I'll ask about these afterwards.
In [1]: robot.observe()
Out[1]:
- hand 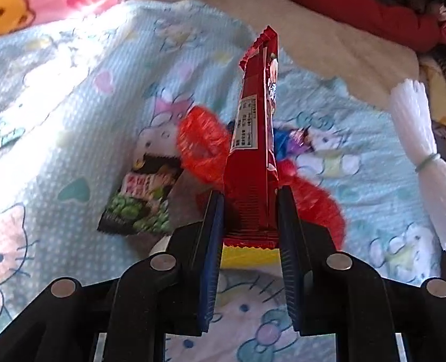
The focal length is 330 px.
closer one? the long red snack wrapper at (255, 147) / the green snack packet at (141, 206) The long red snack wrapper.
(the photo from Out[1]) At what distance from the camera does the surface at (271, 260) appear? Around 20.9 centimeters.
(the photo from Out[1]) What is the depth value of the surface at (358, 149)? Around 37.1 centimeters.
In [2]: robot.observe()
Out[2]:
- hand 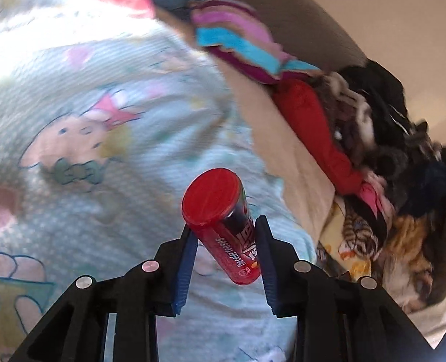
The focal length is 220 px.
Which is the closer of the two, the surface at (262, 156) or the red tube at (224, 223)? The red tube at (224, 223).
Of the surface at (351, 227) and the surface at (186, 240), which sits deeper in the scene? The surface at (351, 227).
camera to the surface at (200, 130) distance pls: Around 28.2 centimeters.
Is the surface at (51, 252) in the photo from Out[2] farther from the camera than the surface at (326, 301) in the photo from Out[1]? Yes.
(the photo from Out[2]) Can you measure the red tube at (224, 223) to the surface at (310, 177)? Around 56.5 centimeters.
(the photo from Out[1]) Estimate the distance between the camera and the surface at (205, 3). Around 62.5 centimeters.
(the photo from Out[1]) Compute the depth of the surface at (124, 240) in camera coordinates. Around 22.9 centimeters.
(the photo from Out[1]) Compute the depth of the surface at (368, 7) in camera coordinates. Around 74.0 centimeters.
